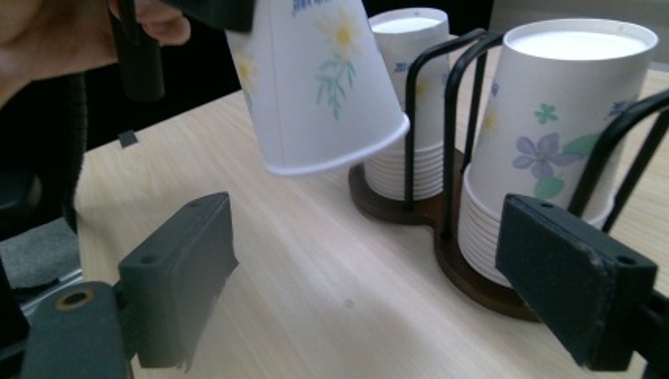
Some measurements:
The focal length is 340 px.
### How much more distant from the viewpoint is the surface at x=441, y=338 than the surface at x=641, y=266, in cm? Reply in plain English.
The surface at x=441, y=338 sits deeper in the scene than the surface at x=641, y=266, by 13.3 centimeters.

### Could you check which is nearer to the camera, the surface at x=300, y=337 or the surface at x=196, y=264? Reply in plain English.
Depth-wise, of the surface at x=300, y=337 and the surface at x=196, y=264, the nearer is the surface at x=196, y=264.

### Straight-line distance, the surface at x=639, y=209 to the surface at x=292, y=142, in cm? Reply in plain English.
The surface at x=639, y=209 and the surface at x=292, y=142 sit about 25.7 centimeters from each other.

